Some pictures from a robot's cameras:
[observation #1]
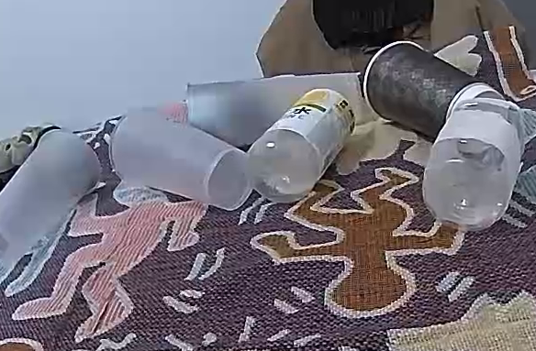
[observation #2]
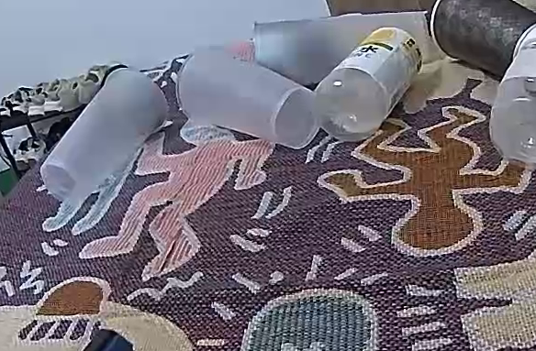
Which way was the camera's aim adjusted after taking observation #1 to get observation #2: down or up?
down

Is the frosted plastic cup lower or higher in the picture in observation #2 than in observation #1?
higher

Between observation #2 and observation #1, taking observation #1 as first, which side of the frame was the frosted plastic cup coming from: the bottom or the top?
the bottom

